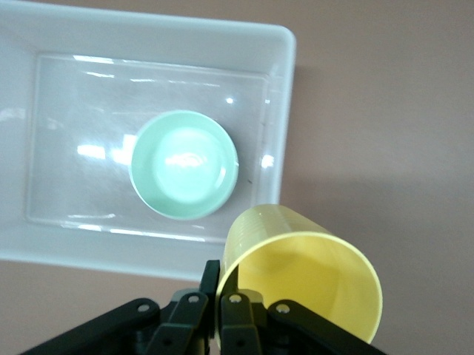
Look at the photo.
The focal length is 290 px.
Operator: Which way along the image's horizontal axis does the mint-green bowl at (185,160) need to go to meet the yellow cup? Reply with left or right.
Robot: right
Operator: Destination is the yellow cup. Moving the mint-green bowl at (185,160) there: closer to the camera or farther from the camera?
Robot: closer
Operator: Is the mint-green bowl at (185,160) narrow enough to fit between the fingers when they open to 30 centimetres?
Robot: yes
